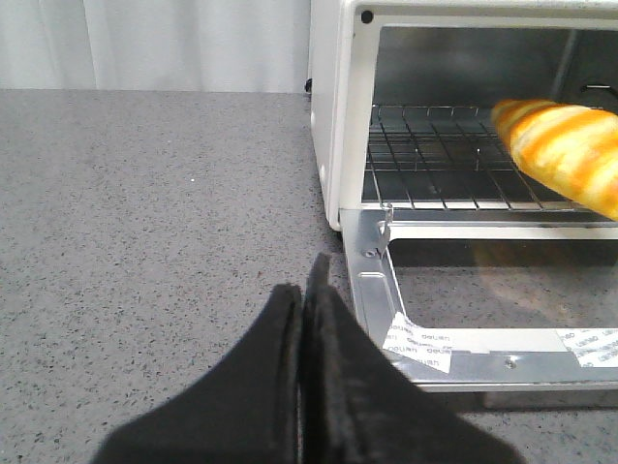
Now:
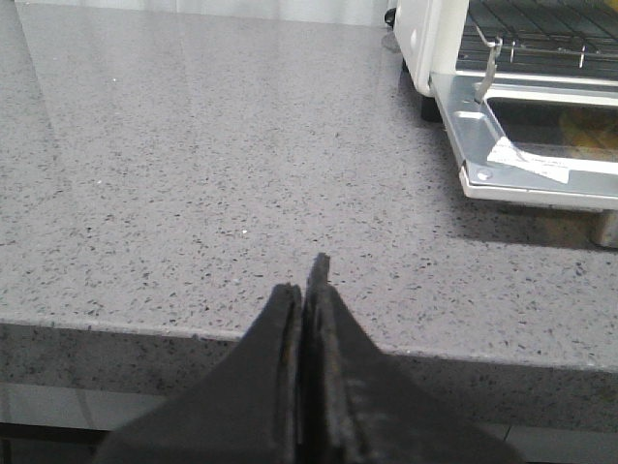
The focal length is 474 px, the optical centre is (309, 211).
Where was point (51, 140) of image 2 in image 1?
out of view
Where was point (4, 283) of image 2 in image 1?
out of view
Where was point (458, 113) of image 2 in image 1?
[361, 274]
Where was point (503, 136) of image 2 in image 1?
[398, 309]
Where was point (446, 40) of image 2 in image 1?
[350, 184]
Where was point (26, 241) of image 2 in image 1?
out of view
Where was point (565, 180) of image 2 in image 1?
[447, 369]
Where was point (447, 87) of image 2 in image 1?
[352, 232]
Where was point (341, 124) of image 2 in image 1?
[262, 256]
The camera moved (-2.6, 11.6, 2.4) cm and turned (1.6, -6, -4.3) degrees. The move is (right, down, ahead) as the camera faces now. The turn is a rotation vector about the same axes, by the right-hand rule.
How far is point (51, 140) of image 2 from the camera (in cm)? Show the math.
In image 1: out of view, so can't triangulate
Depth by eye ≈ 32.5 cm
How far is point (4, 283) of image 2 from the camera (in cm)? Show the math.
In image 1: out of view, so can't triangulate
Depth by eye ≈ 20.4 cm
